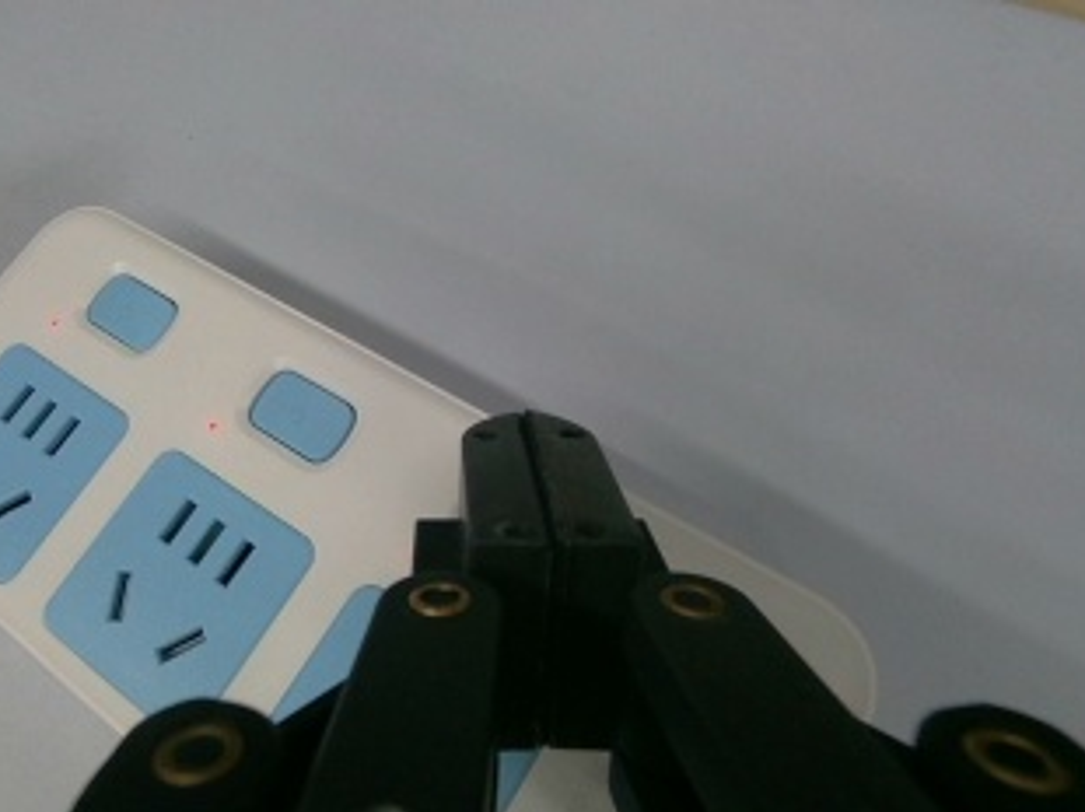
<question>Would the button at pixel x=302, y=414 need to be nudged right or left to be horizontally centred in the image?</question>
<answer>Right.</answer>
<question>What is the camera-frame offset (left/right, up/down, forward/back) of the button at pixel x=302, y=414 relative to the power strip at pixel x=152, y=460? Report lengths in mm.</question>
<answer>Right by 25 millimetres, then up by 8 millimetres, then back by 2 millimetres.</answer>
